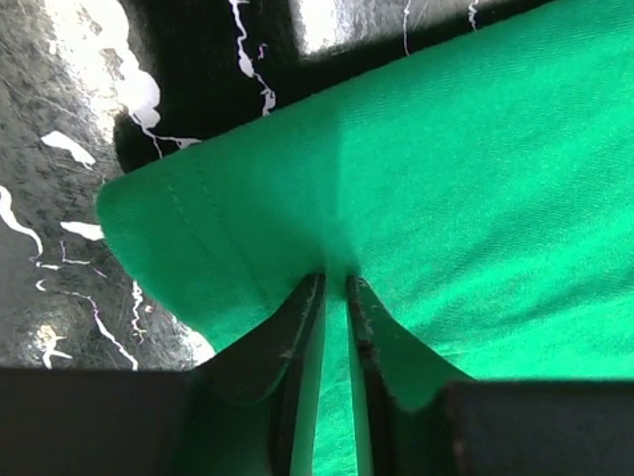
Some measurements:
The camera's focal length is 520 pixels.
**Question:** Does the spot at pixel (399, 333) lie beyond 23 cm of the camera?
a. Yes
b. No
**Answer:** b. No

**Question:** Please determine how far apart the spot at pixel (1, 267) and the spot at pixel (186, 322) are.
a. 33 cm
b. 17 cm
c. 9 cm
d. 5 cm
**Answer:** d. 5 cm

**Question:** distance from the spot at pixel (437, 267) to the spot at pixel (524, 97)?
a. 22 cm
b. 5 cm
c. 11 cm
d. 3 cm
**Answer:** b. 5 cm

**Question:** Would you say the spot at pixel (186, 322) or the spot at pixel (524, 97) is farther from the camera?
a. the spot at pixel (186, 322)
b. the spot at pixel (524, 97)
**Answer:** a. the spot at pixel (186, 322)

